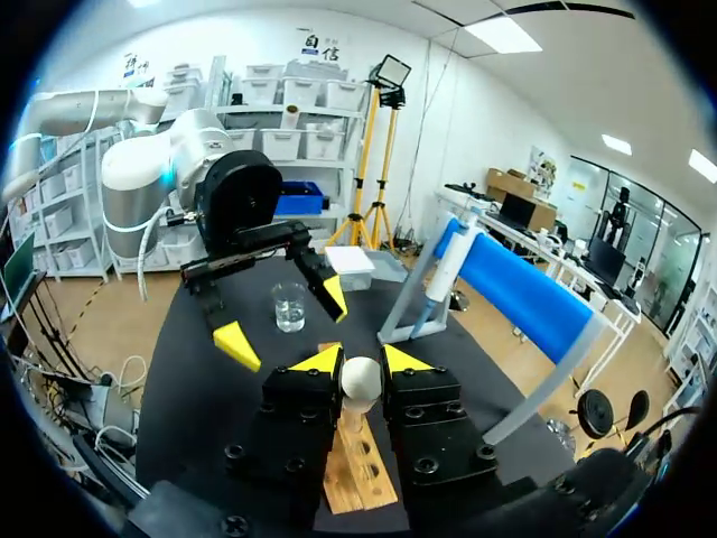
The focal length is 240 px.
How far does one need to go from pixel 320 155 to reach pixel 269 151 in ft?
1.30

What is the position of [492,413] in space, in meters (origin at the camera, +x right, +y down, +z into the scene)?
(0.232, 0.270, 0.314)

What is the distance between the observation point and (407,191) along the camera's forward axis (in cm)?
263.6

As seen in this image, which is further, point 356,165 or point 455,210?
point 455,210

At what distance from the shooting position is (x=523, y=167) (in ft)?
10.16

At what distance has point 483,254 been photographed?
0.967 feet

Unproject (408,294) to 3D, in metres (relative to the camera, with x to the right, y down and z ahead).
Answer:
(0.081, 0.057, 0.416)

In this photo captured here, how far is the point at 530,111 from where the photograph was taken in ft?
8.52

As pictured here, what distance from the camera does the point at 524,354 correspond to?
1.42m

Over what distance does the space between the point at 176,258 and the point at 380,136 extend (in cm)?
223.9

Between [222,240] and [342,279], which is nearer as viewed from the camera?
[222,240]

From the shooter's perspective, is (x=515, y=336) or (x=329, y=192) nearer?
(x=515, y=336)

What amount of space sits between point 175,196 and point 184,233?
0.40 m

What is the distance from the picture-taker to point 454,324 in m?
0.53

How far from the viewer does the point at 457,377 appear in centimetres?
39.2

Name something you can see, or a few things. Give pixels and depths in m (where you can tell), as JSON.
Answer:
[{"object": "pale round stopper", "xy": [361, 377]}, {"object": "white box", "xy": [348, 260], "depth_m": 0.611}, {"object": "rack", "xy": [355, 471]}, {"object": "beaker", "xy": [290, 306]}]

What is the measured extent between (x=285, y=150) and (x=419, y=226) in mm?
1978

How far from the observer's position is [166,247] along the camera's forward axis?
55.75 inches
